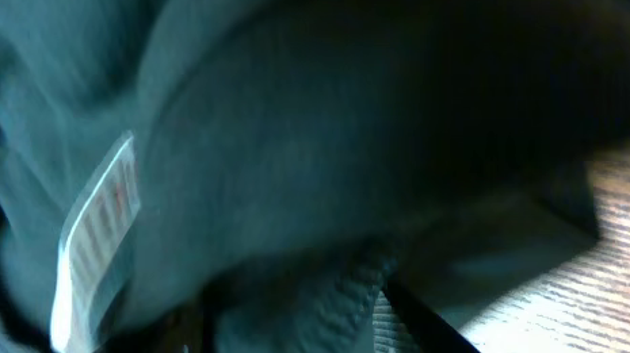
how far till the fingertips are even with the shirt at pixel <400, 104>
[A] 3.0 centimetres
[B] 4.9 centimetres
A
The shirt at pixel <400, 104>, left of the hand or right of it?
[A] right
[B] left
A
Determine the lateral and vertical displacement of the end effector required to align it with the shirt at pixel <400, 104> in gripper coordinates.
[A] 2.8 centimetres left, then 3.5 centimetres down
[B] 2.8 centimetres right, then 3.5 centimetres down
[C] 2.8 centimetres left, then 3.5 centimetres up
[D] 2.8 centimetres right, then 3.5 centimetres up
D
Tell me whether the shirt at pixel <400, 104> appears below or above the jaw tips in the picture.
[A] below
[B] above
B
